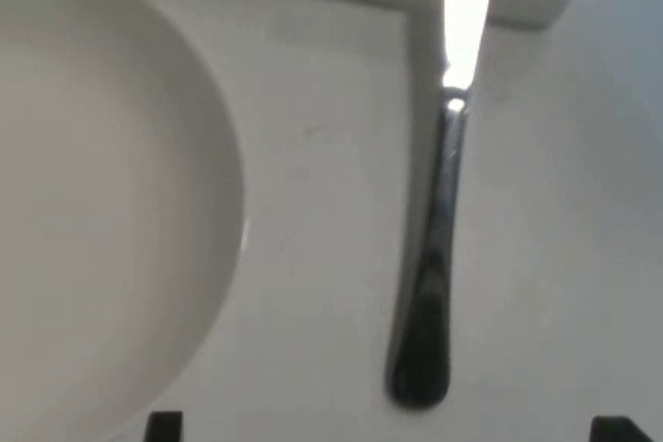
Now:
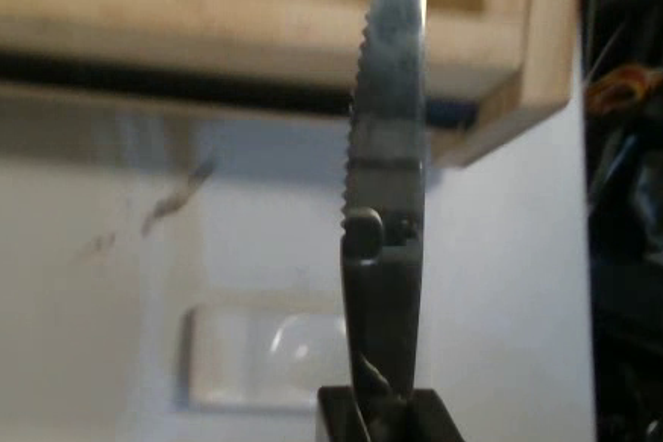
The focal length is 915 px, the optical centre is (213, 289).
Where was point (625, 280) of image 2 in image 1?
out of view
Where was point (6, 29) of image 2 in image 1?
out of view
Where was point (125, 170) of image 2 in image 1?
out of view
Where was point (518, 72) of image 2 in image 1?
out of view
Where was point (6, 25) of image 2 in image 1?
out of view
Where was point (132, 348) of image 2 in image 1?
out of view
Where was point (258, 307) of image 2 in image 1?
out of view
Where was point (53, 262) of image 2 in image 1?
out of view
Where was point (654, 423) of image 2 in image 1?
out of view
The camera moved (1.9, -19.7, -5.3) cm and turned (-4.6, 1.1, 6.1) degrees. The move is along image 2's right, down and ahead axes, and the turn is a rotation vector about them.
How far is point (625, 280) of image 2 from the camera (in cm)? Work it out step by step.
Same point in image 1: out of view, so can't triangulate
Depth by eye ≈ 78.6 cm
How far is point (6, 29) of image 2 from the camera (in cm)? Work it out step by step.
Same point in image 1: out of view, so can't triangulate
Depth by eye ≈ 30.7 cm
